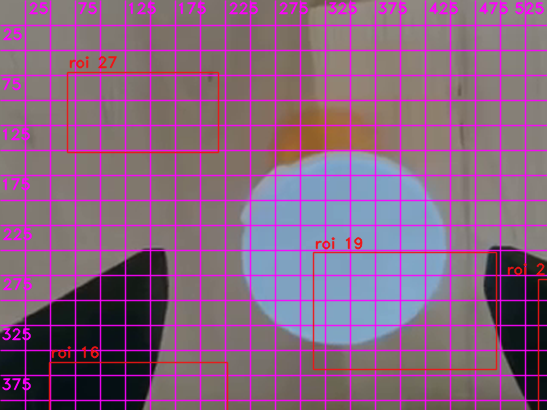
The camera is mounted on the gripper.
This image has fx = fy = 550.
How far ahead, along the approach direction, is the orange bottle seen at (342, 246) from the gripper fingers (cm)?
0.9 cm.
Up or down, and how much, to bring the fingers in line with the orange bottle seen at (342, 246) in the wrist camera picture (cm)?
Up: 0.1 cm.
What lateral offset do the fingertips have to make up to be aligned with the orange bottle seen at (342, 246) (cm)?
Right: 0.3 cm.
